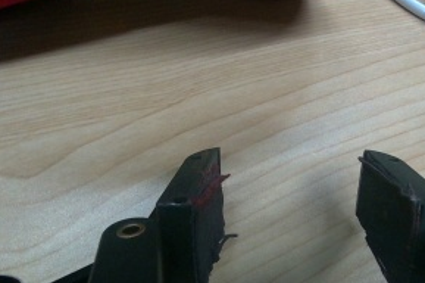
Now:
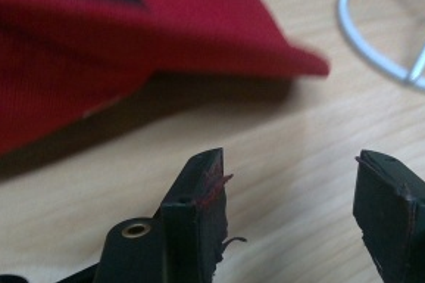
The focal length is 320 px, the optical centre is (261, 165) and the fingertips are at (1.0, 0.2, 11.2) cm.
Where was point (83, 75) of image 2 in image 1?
out of view
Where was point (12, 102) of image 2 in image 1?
out of view
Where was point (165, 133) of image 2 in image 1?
[152, 41]
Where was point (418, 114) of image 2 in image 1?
out of view
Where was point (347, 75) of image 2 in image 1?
[365, 4]
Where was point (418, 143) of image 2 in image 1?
out of view
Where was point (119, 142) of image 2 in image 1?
[97, 44]
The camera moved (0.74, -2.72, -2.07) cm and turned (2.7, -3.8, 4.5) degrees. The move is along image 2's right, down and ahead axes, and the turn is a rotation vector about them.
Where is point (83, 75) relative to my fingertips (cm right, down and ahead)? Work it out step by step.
In image 1: out of view, so can't triangulate
Depth by eye ≈ 13.6 cm
Right of the camera = (x - centre x) × depth / focal length = (83 - 261) × 13.6 / 320 = -7.6 cm
Down from the camera = (y - centre y) × depth / focal length = (75 - 165) × 13.6 / 320 = -3.8 cm
Offset = (right, down, depth) - fingertips = (-7.6, -3.8, 13.6) - (1.0, 0.2, 11.2) = (-8.6, -4.0, 2.4) cm
Is that point where the fingertips would close? no
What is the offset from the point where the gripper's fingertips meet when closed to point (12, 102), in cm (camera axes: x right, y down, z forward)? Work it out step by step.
In image 1: out of view, so can't triangulate
Depth by eye ≈ 12.8 cm
Right of the camera = (x - centre x) × depth / focal length = (12 - 261) × 12.8 / 320 = -10.0 cm
Down from the camera = (y - centre y) × depth / focal length = (102 - 165) × 12.8 / 320 = -2.5 cm
Offset = (right, down, depth) - fingertips = (-10.0, -2.5, 12.8) - (1.0, 0.2, 11.2) = (-11.0, -2.7, 1.6) cm
Is that point where the fingertips would close? no
